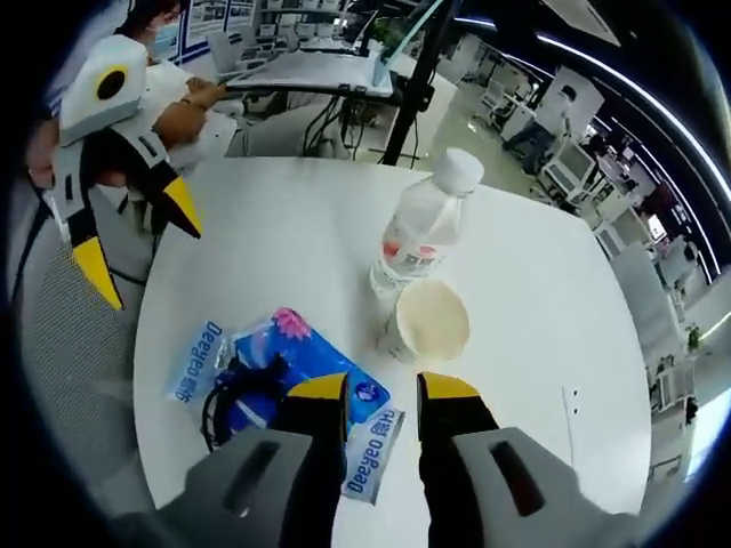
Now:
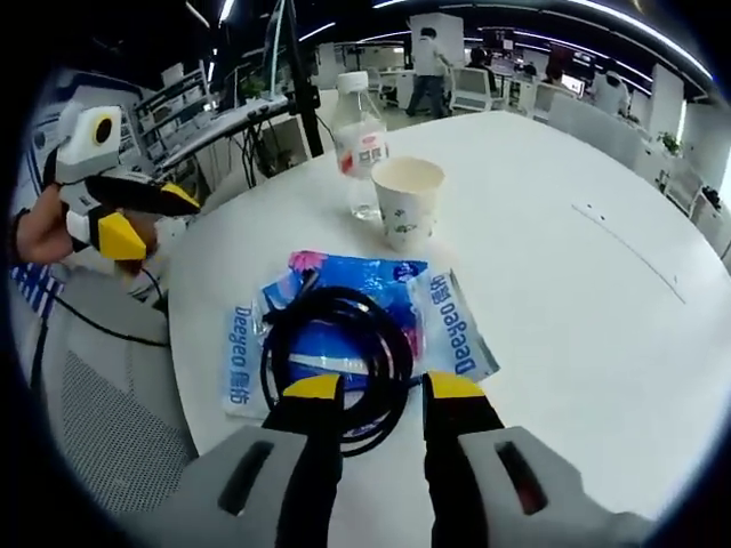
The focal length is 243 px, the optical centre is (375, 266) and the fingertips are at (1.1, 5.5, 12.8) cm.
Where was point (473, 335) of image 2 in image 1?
[377, 475]
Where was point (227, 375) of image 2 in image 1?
[180, 378]
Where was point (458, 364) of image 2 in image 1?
[351, 482]
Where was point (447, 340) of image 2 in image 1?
[357, 463]
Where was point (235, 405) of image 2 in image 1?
[178, 401]
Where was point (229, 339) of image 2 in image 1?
[190, 351]
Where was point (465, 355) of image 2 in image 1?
[361, 482]
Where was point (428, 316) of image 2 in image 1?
[358, 439]
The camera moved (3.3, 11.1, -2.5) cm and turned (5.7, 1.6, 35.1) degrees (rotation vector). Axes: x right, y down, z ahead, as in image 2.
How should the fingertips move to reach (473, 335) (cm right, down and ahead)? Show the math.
In image 1: (377, 475)
Lens distortion: too large to triangulate
Estimated depth ≈ 15.5 cm
Right of the camera ≈ 6.8 cm
Down from the camera ≈ 4.8 cm
From the fingertips = (right, down, depth) - fingertips = (6.8, 4.8, 15.5) - (1.1, 5.5, 12.8) = (5.7, -0.7, 2.7) cm
Would the fingertips close on that exact spot? no
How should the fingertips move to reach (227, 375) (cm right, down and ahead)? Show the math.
In image 1: (180, 378)
Lens distortion: too large to triangulate
Estimated depth ≈ 15.4 cm
Right of the camera ≈ -11.9 cm
Down from the camera ≈ 8.7 cm
From the fingertips = (right, down, depth) - fingertips = (-11.9, 8.7, 15.4) - (1.1, 5.5, 12.8) = (-13.0, 3.2, 2.6) cm
Would the fingertips close on that exact spot? no
